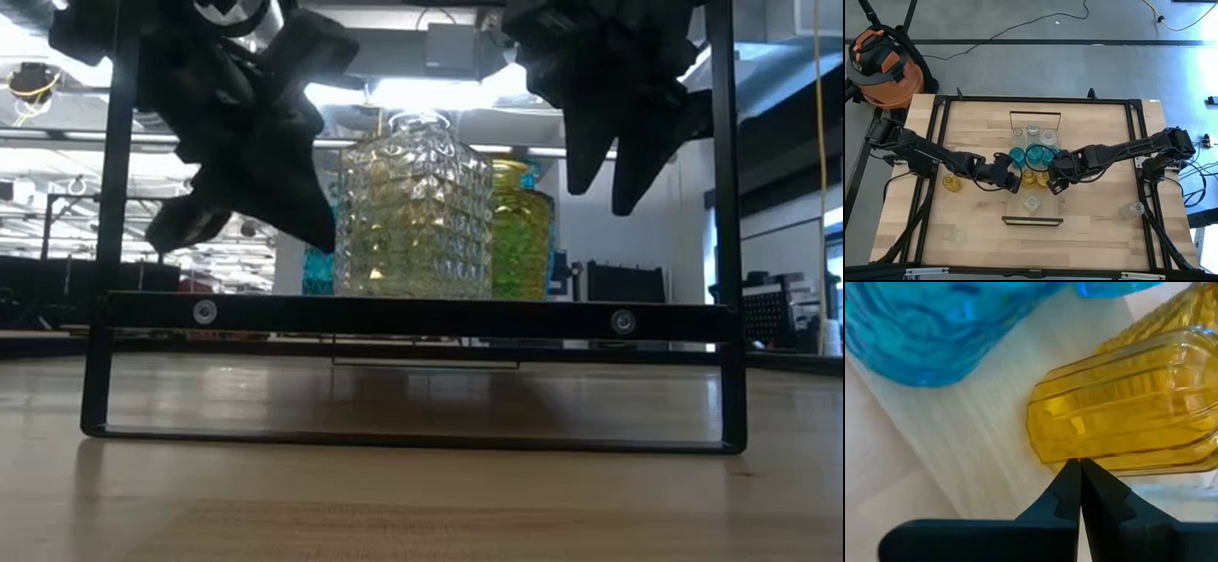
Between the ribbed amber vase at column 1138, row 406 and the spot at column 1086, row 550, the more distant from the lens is the spot at column 1086, row 550.
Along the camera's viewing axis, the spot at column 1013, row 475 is fourteen centimetres out.
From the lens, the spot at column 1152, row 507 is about six centimetres away.
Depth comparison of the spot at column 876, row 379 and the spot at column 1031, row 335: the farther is the spot at column 1031, row 335.
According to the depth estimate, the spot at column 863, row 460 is fourteen centimetres from the camera.
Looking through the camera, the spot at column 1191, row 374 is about nine centimetres away.
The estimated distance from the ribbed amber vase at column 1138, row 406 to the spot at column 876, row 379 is eleven centimetres.
